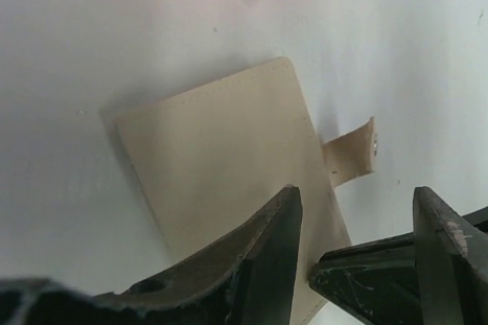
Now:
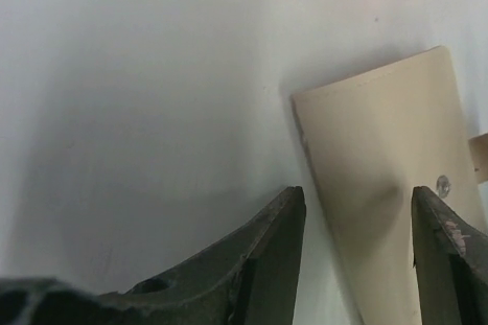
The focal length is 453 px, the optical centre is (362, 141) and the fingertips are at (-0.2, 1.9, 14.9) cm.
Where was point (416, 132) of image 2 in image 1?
[256, 145]
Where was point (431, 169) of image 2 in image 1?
[275, 180]
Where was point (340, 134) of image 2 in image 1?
[168, 154]
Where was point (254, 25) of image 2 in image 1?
[63, 45]
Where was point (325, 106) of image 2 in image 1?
[150, 127]
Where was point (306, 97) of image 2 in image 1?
[128, 118]
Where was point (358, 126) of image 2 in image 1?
[188, 145]
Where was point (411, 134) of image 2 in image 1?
[249, 147]
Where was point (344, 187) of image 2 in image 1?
[179, 202]
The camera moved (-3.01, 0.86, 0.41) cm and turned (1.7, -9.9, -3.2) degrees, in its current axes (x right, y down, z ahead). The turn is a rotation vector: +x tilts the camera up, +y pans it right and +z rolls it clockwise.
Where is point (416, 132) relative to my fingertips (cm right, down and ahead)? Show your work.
In image 1: (256, 145)
Lens distortion: small
Corrected for the turn = (256, 145) rotated by (-1.7, 9.9, 3.2) degrees = (336, 155)
Disparity in x = 336 − 416 = -80 px
Pixels from centre = 336 − 362 = -26 px
Depth = (focal length × move right − pixels from centre × move ahead) ÷ disparity = (453 × (-3.01) − (-26) × 0.41) ÷ (-80) = (-1363.53 − (-10.66)) ÷ (-80) = -1352.87 ÷ (-80) = 16.9 cm
Right of the camera = (x − centre x) × depth ÷ focal length = (416 − 362) × 16.9 ÷ 453 = 2.0 cm
Down from the camera = (y − centre y) × depth ÷ focal length = (132 − 141) × 16.9 ÷ 453 = -0.3 cm
From the fingertips = (right, down, depth) − fingertips = (2.0, -0.3, 16.9) − (-0.2, 1.9, 14.9) = (2.2, -2.2, 2.0) cm
Would closing now pinch that exact spot? no
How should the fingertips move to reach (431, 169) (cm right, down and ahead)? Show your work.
In image 1: (275, 180)
Lens distortion: small
Corrected for the turn = (275, 180) rotated by (-1.7, 9.9, 3.2) degrees = (352, 190)
Disparity in x = 352 − 431 = -79 px
Pixels from centre = 352 − 362 = -10 px
Depth = (focal length × move right − pixels from centre × move ahead) ÷ disparity = (453 × (-3.01) − (-10) × 0.41) ÷ (-79) = (-1363.53 − (-4.1)) ÷ (-79) = -1359.43 ÷ (-79) = 17.2 cm
Right of the camera = (x − centre x) × depth ÷ focal length = (431 − 362) × 17.2 ÷ 453 = 2.6 cm
Down from the camera = (y − centre y) × depth ÷ focal length = (169 − 141) × 17.2 ÷ 453 = 1.1 cm
From the fingertips = (right, down, depth) − fingertips = (2.6, 1.1, 17.2) − (-0.2, 1.9, 14.9) = (2.8, -0.8, 2.3) cm
Would closing now pinch that exact spot? no
